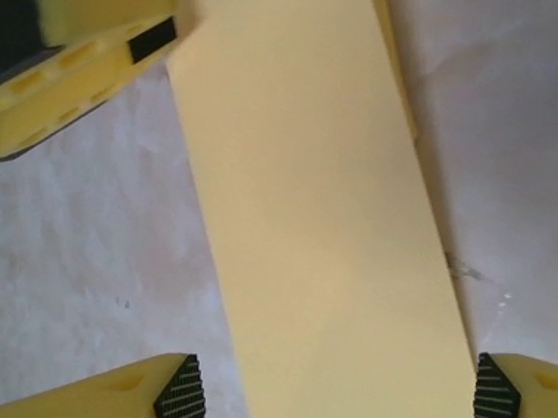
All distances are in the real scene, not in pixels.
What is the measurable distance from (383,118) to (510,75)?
0.107 ft

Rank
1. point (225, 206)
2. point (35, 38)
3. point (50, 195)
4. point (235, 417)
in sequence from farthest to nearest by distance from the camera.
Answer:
point (50, 195)
point (235, 417)
point (225, 206)
point (35, 38)

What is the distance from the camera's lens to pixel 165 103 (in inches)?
8.91

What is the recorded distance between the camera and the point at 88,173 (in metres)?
0.289

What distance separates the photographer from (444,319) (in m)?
0.139

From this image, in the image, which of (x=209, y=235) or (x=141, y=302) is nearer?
(x=209, y=235)

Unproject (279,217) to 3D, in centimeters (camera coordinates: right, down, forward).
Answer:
(0.1, 0.2, 17.5)

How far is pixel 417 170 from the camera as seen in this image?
0.446 ft

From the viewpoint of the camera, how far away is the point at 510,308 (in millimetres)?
126

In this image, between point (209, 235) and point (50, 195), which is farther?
point (50, 195)

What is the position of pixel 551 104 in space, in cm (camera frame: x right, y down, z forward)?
(5.5, -2.1, 11.1)

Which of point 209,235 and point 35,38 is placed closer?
point 35,38

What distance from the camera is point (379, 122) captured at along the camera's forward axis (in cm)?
14.0

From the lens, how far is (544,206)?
116 millimetres

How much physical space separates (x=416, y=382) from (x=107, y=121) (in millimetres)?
183

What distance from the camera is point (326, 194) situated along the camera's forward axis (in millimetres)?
158

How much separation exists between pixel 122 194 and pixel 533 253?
0.190 metres

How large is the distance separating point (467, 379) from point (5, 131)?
0.455ft

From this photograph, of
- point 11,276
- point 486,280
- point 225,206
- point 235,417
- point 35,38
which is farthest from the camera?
point 11,276

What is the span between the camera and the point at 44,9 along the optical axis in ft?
0.358

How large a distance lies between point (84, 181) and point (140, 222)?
5.8 centimetres

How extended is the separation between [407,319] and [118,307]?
0.569ft

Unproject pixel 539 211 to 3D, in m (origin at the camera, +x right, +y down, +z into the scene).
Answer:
(0.055, 0.001, 0.117)
